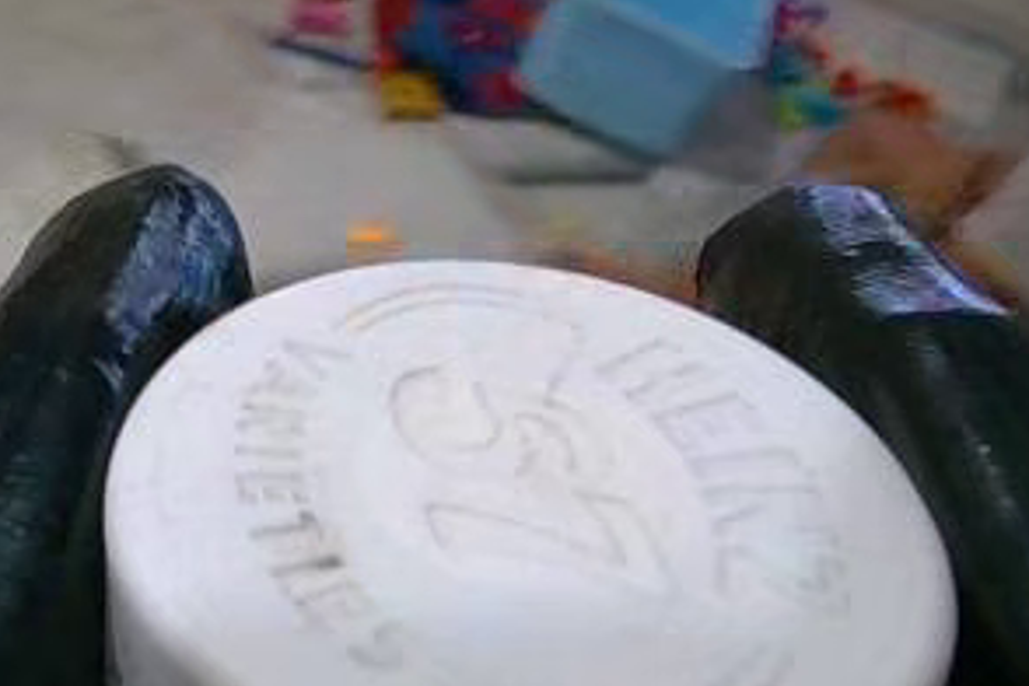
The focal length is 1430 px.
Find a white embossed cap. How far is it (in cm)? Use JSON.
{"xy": [537, 607], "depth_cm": 5.8}
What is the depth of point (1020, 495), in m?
0.06
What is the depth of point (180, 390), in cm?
6.7
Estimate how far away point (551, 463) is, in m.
0.06
